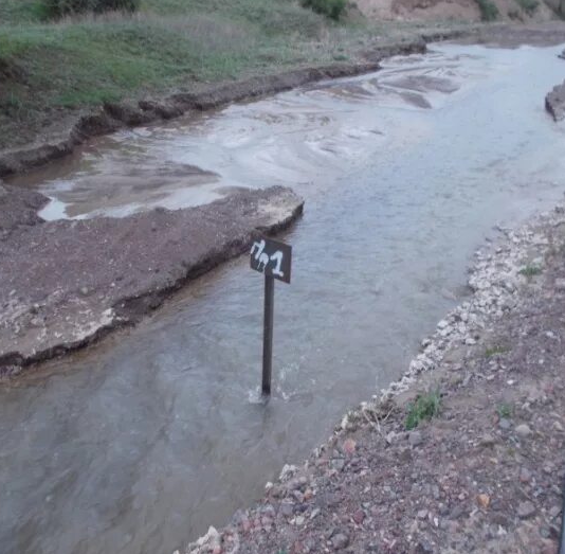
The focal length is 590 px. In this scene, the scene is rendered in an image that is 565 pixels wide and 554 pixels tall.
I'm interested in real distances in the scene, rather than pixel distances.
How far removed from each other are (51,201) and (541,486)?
9.97 metres

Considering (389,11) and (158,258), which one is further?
(389,11)

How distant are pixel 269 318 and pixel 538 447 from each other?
257 centimetres

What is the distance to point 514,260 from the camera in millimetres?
9113

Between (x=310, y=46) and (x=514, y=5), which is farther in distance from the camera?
(x=514, y=5)

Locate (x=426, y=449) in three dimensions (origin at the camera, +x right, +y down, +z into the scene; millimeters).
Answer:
(1093, 1306, 4452)

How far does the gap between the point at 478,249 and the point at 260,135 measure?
26.6ft

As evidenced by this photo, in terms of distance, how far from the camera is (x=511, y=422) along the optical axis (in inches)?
179

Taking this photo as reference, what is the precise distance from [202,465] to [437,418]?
7.00 ft

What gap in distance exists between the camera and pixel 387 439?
4809mm

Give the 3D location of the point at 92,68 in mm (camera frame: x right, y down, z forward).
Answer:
(-5637, -6187, 17461)

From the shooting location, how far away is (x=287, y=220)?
34.2ft

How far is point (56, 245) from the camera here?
8602 mm

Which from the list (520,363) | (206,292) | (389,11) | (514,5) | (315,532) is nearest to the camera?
(315,532)

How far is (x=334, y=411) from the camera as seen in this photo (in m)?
6.05

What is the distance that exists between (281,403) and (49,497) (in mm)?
2345

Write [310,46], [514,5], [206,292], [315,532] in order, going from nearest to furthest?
[315,532] → [206,292] → [310,46] → [514,5]

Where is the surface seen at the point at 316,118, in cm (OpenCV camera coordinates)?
(106, -488, 1807)

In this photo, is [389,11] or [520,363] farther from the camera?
[389,11]

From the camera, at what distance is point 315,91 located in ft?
71.9

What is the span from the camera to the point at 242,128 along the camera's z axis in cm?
1673

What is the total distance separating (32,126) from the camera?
1432cm

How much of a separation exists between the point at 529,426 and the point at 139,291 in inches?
200
